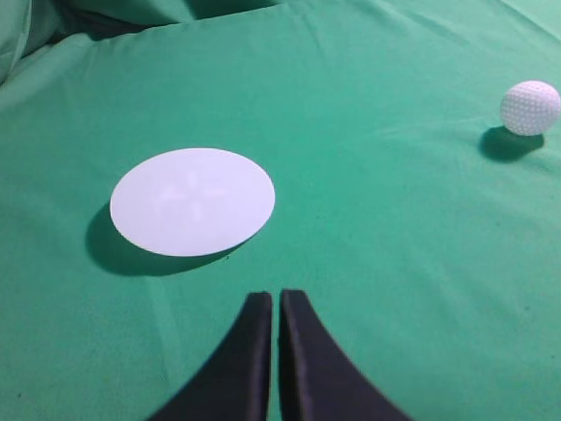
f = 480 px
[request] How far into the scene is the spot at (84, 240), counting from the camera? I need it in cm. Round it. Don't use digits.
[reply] thirty-three centimetres
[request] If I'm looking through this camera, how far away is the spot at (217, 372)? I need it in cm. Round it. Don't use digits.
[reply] eight centimetres
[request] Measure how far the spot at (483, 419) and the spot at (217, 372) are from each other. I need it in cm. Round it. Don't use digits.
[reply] eighteen centimetres
